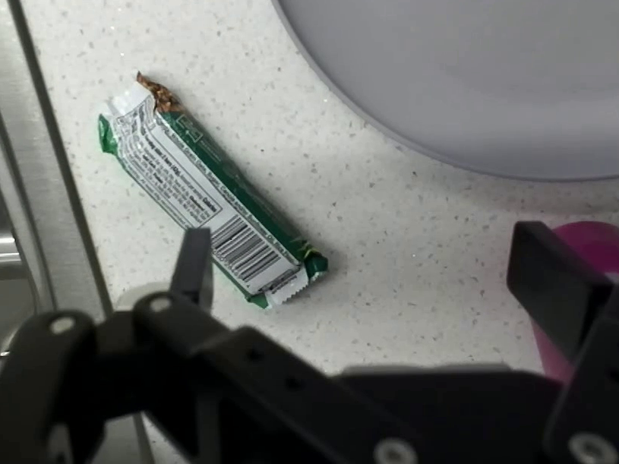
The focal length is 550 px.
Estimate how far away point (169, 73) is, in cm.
27.0
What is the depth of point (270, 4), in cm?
25.0
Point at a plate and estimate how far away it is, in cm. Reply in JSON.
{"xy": [520, 37], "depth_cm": 23.5}
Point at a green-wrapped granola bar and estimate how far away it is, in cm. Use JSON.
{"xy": [172, 159], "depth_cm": 26.0}
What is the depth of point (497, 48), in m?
0.238
